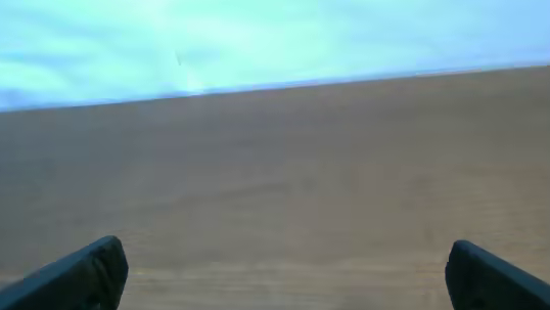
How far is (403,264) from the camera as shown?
1.130 ft

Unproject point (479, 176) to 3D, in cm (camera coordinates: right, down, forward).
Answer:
(26.3, 2.8, 42.0)

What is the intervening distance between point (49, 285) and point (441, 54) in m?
0.661

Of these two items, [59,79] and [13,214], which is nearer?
[13,214]

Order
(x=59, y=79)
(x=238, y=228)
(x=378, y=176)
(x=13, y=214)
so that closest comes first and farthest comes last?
(x=238, y=228), (x=378, y=176), (x=13, y=214), (x=59, y=79)

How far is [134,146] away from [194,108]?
0.426ft

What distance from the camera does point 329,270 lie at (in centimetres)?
35.0

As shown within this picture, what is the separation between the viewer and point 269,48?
60.3 centimetres

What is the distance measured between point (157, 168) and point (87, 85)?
0.293 metres

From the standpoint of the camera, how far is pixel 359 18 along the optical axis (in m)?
0.559

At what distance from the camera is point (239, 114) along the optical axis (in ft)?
1.954

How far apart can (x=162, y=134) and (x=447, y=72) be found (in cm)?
53.2

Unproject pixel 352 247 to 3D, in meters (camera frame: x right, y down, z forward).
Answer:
(0.086, 0.102, 0.368)

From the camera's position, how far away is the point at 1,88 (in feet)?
2.209

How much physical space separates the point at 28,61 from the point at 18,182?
0.826ft

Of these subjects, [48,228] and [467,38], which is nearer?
[48,228]

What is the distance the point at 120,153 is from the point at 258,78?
280 millimetres

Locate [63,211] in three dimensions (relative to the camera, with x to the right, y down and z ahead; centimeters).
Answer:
(-29.2, 7.8, 46.8)

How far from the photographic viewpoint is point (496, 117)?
1.654 feet

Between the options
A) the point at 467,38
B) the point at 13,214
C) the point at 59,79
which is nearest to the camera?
the point at 13,214

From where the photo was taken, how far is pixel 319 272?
1.150 ft

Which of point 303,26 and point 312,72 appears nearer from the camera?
point 303,26

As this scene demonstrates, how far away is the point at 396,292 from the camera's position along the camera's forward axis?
0.324 meters
